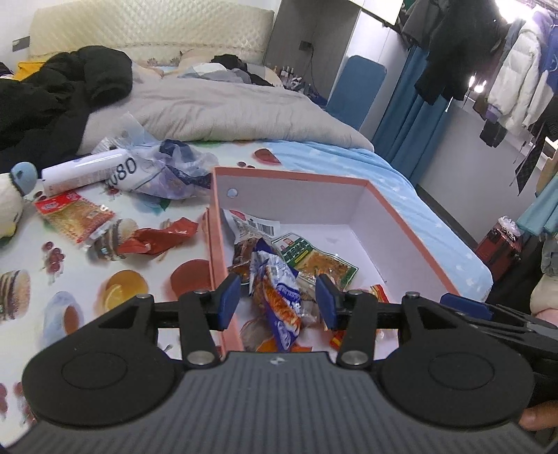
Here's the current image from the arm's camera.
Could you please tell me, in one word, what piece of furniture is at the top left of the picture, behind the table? Bed
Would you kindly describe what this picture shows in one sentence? A black two-fingered gripper is held over an open box of snack-like packets on a patterned tablecloth, with more packets beside it, a bed behind and clothes hanging on the right.
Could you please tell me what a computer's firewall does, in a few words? Filters network traffic
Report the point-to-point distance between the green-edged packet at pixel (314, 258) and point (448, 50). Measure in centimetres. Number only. 126.9
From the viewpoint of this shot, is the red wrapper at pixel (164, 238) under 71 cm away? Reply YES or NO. YES
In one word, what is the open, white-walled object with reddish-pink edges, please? Box
